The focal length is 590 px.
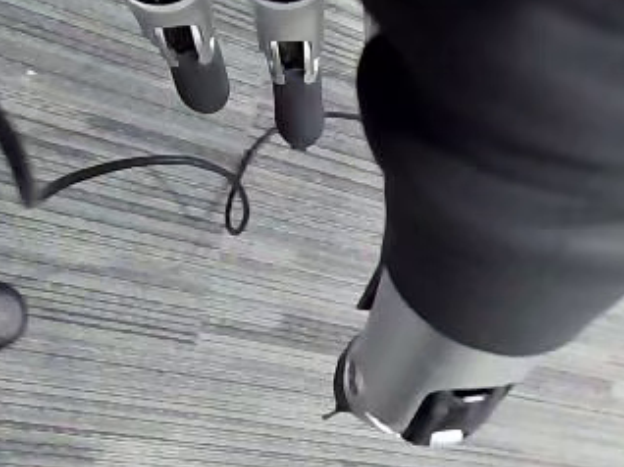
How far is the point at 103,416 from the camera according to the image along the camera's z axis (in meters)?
0.593

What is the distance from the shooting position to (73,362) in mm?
588

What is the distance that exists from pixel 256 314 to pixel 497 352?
1.790 feet

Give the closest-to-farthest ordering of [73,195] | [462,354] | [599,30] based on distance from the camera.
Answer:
[599,30] → [462,354] → [73,195]

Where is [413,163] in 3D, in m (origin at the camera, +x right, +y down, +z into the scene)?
(0.013, -0.009, 0.077)

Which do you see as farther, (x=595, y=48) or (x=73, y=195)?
(x=73, y=195)

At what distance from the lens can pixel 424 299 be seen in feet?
0.296

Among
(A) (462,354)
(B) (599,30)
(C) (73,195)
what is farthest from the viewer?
(C) (73,195)

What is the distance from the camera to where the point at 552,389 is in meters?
0.725

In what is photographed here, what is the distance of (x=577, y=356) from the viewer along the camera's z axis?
734 millimetres

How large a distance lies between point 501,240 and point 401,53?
2.6cm

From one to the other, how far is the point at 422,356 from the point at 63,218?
1.801ft

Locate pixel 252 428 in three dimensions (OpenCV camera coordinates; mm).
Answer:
(-61, 202, 627)

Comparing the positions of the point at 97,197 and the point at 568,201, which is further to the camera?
the point at 97,197

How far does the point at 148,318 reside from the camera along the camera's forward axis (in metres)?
0.604

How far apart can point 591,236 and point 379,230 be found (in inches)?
23.41

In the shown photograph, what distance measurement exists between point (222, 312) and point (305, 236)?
0.115 metres

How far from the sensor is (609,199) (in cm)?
6.6

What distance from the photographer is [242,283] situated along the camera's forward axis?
2.045 ft

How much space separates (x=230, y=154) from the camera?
2.047 ft

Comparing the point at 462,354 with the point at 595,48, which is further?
the point at 462,354

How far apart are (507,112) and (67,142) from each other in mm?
587

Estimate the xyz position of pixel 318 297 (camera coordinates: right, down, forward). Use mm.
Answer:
(7, 69, 643)
